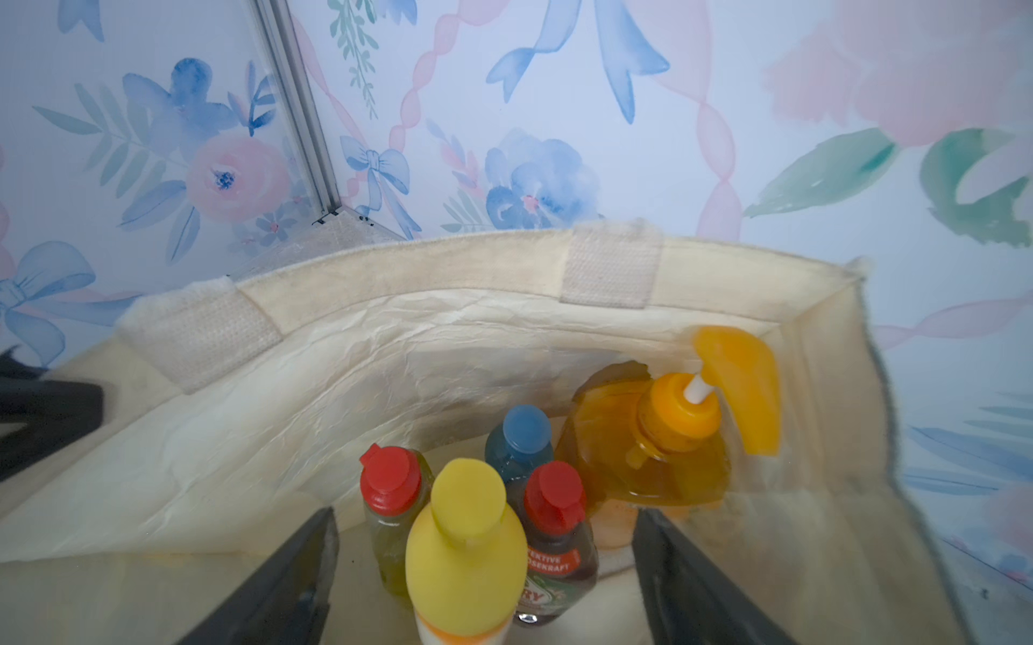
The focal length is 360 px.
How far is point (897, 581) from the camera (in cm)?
12.0
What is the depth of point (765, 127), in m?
0.283
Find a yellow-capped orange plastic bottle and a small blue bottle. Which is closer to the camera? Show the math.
Yellow-capped orange plastic bottle: pixel (640, 439), depth ≈ 21.0 cm
Small blue bottle: pixel (518, 449), depth ≈ 23.2 cm
Comparison: 21.0 < 23.2
Answer: yellow-capped orange plastic bottle
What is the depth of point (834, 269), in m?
0.139
